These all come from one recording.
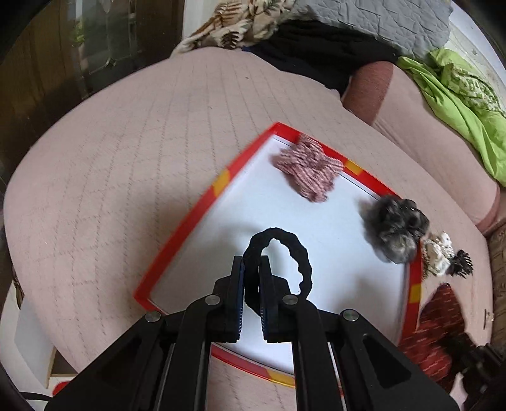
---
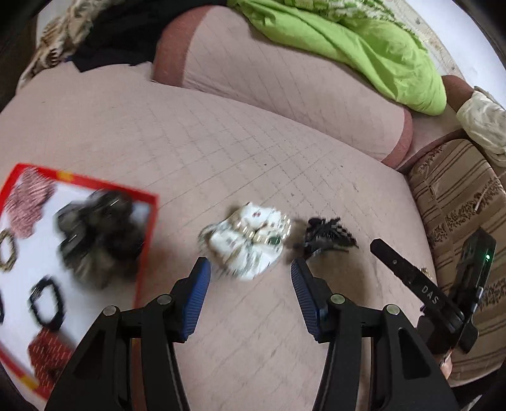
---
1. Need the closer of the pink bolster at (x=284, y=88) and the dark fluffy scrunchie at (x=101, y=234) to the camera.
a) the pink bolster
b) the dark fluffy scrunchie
b
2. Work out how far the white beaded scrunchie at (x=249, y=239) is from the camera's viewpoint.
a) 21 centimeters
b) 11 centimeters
a
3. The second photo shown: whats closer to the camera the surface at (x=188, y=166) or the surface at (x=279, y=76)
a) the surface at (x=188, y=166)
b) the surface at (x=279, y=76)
a
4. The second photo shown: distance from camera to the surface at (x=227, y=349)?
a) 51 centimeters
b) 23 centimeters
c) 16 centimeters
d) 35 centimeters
c
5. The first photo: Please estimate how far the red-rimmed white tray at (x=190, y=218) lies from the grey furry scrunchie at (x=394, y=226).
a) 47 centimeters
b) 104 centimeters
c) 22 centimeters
c
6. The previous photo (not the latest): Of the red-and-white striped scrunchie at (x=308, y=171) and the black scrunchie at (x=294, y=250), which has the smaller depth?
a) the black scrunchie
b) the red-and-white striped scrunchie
a
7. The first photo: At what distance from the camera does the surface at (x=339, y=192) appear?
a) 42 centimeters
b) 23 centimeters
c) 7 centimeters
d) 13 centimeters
b
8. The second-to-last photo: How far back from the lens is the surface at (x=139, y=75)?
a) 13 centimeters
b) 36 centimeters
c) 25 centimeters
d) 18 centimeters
b
